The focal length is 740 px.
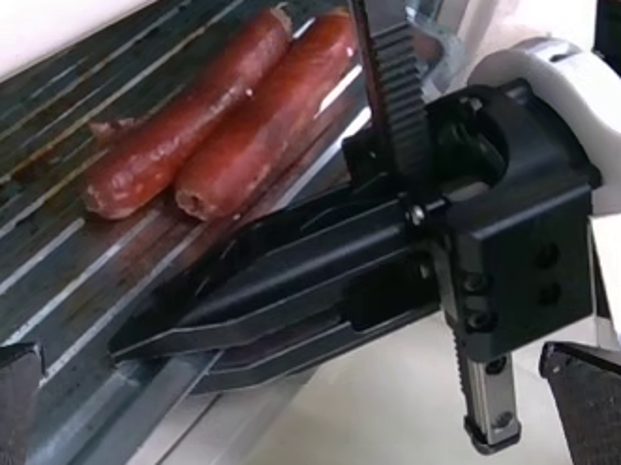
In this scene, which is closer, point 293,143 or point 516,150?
point 516,150

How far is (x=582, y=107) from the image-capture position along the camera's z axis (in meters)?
0.156

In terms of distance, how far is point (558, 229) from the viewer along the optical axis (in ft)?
0.491

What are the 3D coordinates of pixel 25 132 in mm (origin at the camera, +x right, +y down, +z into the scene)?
(-86, -31, 219)

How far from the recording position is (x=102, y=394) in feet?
0.547

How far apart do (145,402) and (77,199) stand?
6.6 centimetres

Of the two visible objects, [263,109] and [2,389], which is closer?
[2,389]

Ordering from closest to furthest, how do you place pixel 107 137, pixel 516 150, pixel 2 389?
pixel 2 389 < pixel 516 150 < pixel 107 137

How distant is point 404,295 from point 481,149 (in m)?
0.040

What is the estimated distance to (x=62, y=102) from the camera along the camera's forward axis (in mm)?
230

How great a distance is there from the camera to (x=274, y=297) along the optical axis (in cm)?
15.9

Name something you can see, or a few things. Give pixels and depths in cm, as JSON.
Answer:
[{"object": "sausage tray", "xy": [29, 267], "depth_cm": 18.6}]

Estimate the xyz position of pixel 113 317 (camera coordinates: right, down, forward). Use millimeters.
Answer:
(-49, 21, 179)

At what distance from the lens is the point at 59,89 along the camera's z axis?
9.21 inches

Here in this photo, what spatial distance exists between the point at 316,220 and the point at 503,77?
0.054 meters

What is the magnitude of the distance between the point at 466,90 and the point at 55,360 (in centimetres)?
11.3

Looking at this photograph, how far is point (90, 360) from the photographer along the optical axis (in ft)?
0.560

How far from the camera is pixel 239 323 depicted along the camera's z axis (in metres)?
0.160
